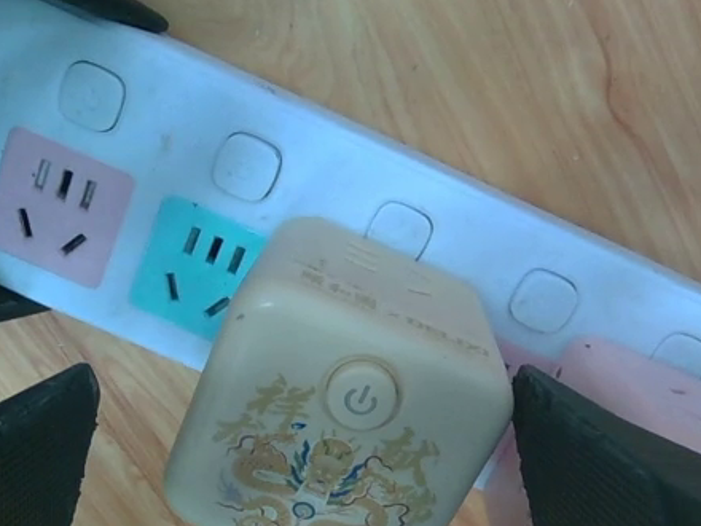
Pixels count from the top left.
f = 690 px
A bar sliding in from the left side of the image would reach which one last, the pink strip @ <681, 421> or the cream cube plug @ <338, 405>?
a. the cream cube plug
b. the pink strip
b
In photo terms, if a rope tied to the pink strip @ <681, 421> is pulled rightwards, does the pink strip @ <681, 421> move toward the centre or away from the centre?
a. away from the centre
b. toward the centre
a
